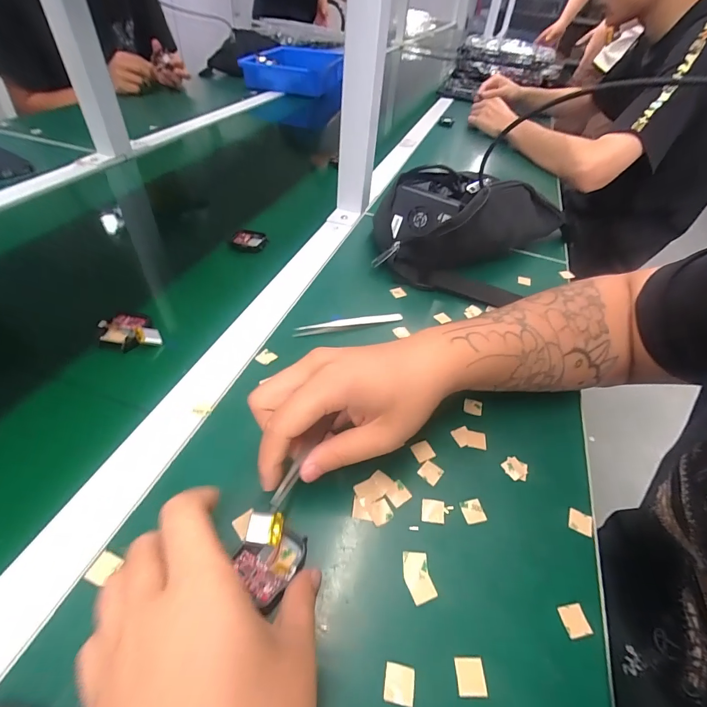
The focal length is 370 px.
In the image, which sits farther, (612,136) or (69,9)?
(612,136)

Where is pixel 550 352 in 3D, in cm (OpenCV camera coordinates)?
(15.6, -0.1, 29.7)

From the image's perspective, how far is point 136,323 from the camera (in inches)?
14.26

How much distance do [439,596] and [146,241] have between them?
82.7 centimetres

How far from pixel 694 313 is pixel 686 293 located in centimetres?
2.5

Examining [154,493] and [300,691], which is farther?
[154,493]

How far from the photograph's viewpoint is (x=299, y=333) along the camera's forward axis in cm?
36.7

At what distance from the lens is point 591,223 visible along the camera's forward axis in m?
0.929

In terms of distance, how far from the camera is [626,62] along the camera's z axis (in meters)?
0.978

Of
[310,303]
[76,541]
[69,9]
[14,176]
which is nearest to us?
[76,541]

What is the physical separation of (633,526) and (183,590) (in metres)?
0.335

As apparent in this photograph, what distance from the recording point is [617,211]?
0.907 m

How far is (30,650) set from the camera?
190 mm

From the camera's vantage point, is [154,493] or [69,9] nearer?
[154,493]

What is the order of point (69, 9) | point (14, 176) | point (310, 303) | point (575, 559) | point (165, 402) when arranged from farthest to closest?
point (14, 176)
point (69, 9)
point (310, 303)
point (165, 402)
point (575, 559)

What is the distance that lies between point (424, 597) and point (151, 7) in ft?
5.173

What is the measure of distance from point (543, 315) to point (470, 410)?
99 millimetres

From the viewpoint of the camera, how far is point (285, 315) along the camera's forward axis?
0.386 metres

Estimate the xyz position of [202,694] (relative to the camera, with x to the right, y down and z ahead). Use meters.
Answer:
(-0.053, 0.119, 0.130)

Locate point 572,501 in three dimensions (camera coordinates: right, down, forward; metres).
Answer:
(0.162, 0.110, 0.278)

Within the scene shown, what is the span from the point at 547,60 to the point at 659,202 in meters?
0.677

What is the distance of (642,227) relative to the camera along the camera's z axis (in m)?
0.947

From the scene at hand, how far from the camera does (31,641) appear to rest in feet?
0.630
